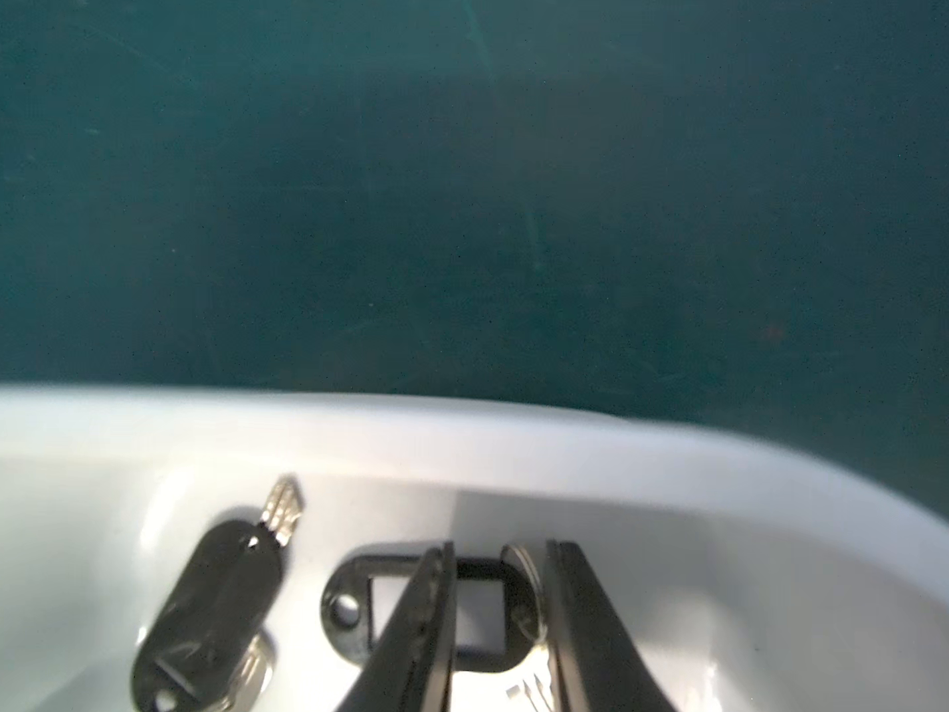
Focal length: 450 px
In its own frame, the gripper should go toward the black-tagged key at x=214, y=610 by 59 millimeters to the left and 4 millimeters down.
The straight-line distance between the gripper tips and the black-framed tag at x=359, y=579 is 30 millimeters.
